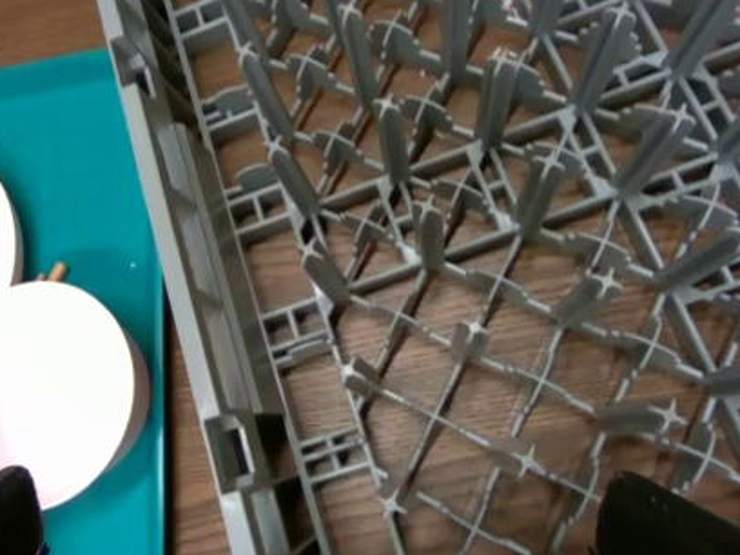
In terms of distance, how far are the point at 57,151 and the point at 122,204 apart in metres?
0.07

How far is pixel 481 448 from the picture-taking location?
303mm

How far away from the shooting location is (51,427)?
0.30m

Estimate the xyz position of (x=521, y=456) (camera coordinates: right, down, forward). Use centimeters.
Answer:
(7.1, 8.5, 28.5)

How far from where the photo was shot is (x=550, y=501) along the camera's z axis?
0.964 ft

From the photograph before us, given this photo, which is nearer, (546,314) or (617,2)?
(546,314)

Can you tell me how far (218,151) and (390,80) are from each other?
115mm

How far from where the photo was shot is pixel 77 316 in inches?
11.91

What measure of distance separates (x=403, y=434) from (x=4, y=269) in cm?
27.1

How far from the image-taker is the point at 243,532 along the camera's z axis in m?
0.21

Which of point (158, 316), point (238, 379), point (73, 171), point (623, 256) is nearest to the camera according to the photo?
point (238, 379)

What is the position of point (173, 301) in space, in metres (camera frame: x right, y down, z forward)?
(-0.082, 0.010, 0.239)

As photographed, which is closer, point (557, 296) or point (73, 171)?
point (557, 296)

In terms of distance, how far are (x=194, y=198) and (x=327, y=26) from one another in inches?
5.85

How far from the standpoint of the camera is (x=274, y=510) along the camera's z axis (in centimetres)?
24.6

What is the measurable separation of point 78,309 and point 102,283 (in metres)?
0.05

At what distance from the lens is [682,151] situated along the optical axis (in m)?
0.32

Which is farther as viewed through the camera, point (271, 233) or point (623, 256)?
point (271, 233)

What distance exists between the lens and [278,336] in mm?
324

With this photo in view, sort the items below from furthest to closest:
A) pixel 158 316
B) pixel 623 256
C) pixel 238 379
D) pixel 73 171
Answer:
1. pixel 73 171
2. pixel 158 316
3. pixel 623 256
4. pixel 238 379

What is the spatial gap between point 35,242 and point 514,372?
1.001 feet

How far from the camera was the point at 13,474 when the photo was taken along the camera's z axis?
0.277ft

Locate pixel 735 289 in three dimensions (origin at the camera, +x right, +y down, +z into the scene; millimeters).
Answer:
(175, 6, 299)
